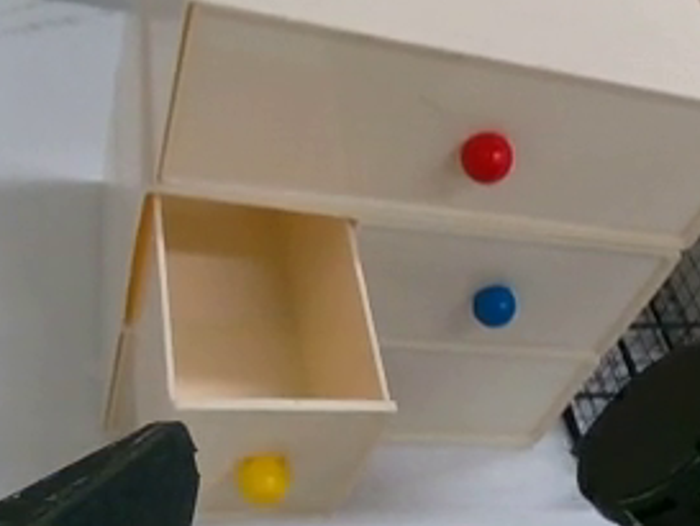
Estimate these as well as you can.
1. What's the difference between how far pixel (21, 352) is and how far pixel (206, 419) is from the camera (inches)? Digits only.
6.8
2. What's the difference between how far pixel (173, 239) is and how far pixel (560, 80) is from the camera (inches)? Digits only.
3.0
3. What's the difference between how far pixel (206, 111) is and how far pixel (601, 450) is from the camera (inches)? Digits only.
2.8
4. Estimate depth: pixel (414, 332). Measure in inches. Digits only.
17.6
